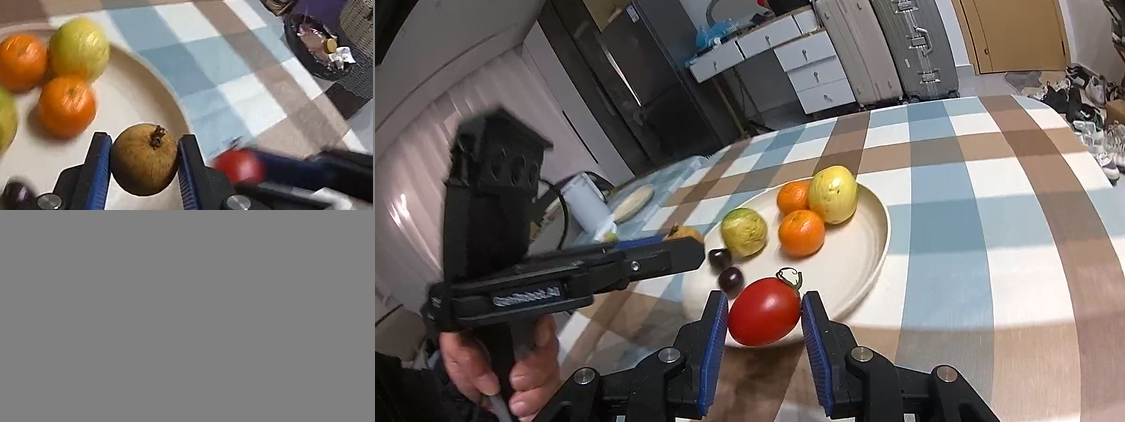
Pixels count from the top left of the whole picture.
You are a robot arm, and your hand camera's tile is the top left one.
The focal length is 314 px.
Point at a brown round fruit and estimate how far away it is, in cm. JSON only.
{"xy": [145, 160], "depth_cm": 11.0}
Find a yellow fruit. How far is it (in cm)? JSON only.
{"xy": [79, 49], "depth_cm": 22.4}
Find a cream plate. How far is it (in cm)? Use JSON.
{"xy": [142, 73], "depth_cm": 26.1}
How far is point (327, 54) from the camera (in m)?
0.75
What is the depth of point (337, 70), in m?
0.75
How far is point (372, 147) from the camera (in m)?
1.07
